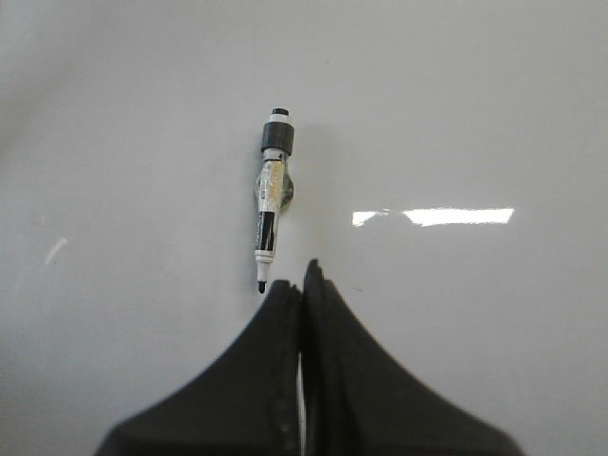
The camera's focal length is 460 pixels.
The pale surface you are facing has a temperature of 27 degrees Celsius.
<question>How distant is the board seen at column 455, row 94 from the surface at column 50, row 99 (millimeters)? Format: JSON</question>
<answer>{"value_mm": 327}</answer>
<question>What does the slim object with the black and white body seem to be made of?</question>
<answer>Mostly plastic</answer>
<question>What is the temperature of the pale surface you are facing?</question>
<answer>27 degrees Celsius</answer>
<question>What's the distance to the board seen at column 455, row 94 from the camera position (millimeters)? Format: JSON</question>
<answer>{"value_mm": 366}</answer>
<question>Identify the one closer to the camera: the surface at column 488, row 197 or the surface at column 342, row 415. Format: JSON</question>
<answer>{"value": "surface at column 342, row 415"}</answer>
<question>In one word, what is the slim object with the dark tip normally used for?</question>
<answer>Writing</answer>
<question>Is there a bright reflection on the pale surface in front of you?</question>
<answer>Yes, a bright streak of light is reflected on it.</answer>
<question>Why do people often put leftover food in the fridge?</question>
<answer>To keep it from spoiling</answer>
